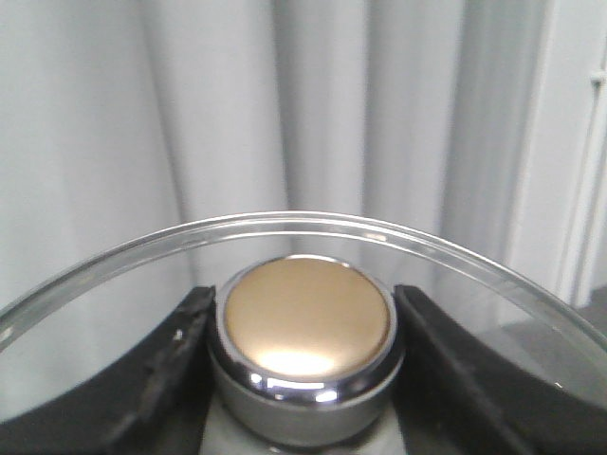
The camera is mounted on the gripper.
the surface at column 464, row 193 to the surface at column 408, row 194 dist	10.5 centimeters
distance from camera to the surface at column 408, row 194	58.2 centimeters
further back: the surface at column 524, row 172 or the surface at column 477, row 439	the surface at column 524, row 172
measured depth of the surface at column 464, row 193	63.8 centimeters
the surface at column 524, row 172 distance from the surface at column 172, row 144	48.8 centimeters
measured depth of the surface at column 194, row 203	44.4 centimeters
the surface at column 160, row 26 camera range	38.4 centimeters
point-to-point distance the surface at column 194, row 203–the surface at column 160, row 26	15.6 centimeters
